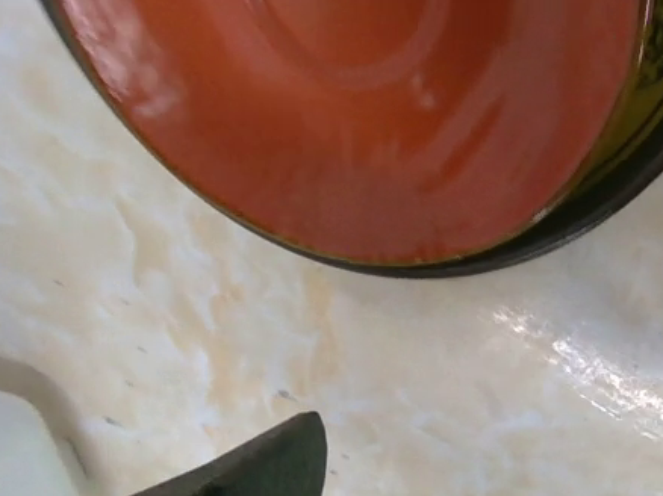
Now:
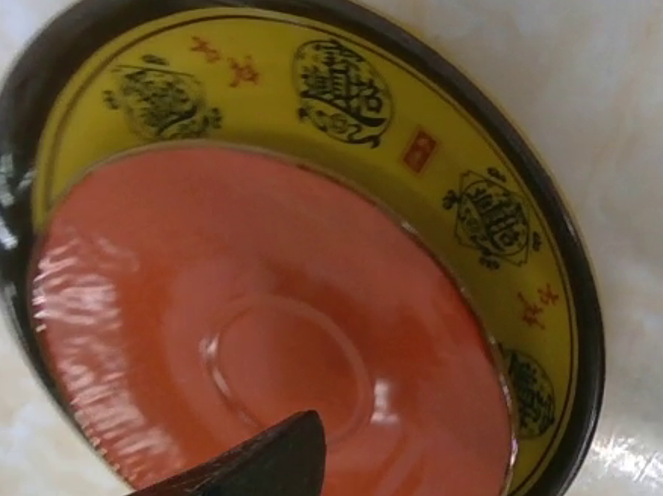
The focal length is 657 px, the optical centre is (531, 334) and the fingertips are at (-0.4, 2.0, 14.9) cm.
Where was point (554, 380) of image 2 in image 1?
out of view
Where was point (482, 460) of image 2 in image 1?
[579, 103]
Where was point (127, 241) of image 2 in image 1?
out of view
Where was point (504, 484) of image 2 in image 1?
[593, 150]
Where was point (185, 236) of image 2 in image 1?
out of view
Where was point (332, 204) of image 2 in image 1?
out of view
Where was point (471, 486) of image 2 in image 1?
[556, 142]
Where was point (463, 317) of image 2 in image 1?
out of view
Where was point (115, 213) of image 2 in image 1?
out of view
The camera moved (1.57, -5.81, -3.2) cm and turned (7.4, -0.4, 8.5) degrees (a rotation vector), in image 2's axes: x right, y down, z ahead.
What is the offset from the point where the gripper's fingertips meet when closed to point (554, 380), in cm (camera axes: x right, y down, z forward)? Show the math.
Same point in image 1: out of view, so can't triangulate
Estimated depth ≈ 15.3 cm
Right of the camera = (x - centre x) · depth / focal length = (554 - 531) · 15.3 / 657 = 0.5 cm
Down from the camera = (y - centre y) · depth / focal length = (380 - 334) · 15.3 / 657 = 1.1 cm
Offset = (right, down, depth) - fingertips = (0.5, 1.1, 15.3) - (-0.4, 2.0, 14.9) = (0.9, -0.9, 0.4) cm
Between the fingers? maybe
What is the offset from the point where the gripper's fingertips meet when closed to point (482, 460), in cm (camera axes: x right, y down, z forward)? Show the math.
Same point in image 1: (579, 103)
Lens distortion: small
With the camera's turn undone = (579, 103) rotated by (-7.4, 0.4, -8.5) degrees = (554, 190)
Parallax in y = 190 - 460 = -270 px
Pixels from centre = 190 - 334 = -144 px
Depth = (focal length · move down - pixels from centre · move ahead) / parallax = (657 · (-5.81) - (-144) · (-3.2)) / (-270) = (-3817.17 - 460.8) / (-270) = -4277.97 / (-270) = 15.8 cm
Right of the camera = (x - centre x) · depth / focal length = (482 - 531) · 15.8 / 657 = -1.2 cm
Down from the camera = (y - centre y) · depth / focal length = (460 - 334) · 15.8 / 657 = 3.0 cm
Offset = (right, down, depth) - fingertips = (-1.2, 3.0, 15.8) - (-0.4, 2.0, 14.9) = (-0.8, 1.0, 0.9) cm
Between the fingers? maybe
